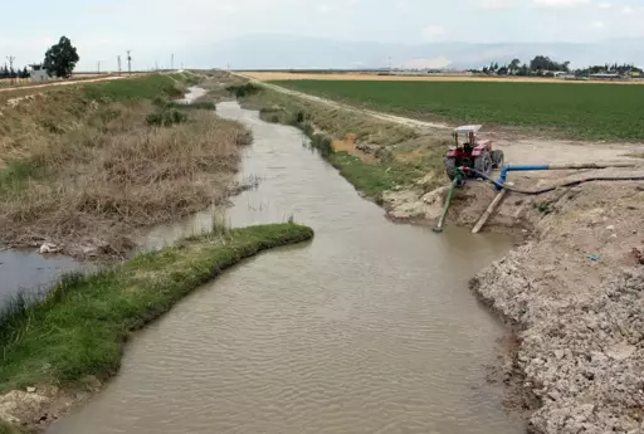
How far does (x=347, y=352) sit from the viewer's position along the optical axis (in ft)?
40.5

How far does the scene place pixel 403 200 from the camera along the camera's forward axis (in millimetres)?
24511

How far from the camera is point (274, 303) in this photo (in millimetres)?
14828

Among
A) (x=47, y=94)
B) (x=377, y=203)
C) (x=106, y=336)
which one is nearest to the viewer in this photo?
(x=106, y=336)

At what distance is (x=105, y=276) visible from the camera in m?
14.9

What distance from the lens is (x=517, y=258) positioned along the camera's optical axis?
1610cm

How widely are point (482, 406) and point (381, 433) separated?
2.00 m

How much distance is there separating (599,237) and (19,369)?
43.7ft

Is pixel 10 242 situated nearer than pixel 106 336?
No

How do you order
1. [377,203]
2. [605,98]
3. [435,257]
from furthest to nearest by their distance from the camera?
[605,98]
[377,203]
[435,257]

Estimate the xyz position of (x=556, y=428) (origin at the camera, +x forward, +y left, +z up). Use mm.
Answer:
(9441, -3642, -3283)

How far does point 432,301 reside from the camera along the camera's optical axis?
15.1 metres

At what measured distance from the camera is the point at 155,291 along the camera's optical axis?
48.0ft

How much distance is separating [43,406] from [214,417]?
9.55 ft

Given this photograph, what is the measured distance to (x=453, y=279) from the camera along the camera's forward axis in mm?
16659

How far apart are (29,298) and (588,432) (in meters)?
11.9

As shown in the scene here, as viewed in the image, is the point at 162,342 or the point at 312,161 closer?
the point at 162,342

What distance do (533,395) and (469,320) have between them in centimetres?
347

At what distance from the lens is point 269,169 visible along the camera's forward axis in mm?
32918

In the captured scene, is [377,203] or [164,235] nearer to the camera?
[164,235]

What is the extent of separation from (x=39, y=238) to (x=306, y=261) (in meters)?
8.70

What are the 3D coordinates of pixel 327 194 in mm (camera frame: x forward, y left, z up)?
(27122, -250, 1033)

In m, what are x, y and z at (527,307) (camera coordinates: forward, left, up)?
(13.72, -4.66, -2.05)
